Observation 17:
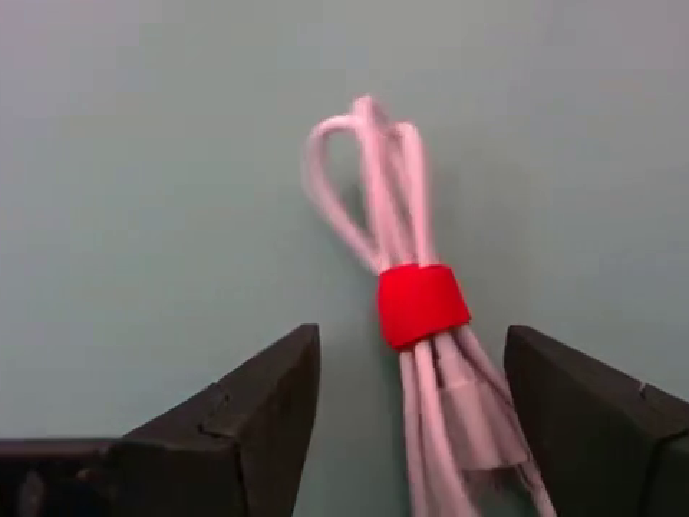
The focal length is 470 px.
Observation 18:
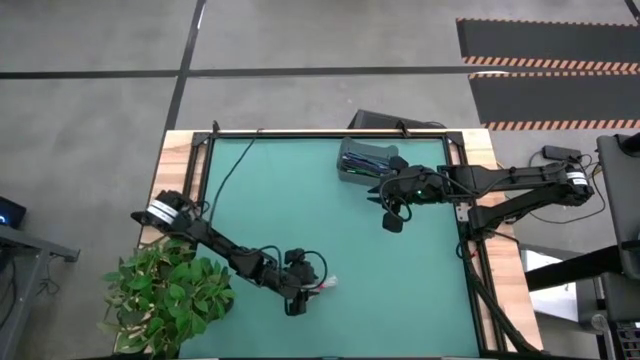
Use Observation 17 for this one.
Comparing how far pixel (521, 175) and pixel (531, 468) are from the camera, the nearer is pixel (531, 468).
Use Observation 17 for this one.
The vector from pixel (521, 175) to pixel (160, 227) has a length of 98 mm.
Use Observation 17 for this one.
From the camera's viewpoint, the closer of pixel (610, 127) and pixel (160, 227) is pixel (160, 227).
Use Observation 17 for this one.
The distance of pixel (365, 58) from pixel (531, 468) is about 122 mm.
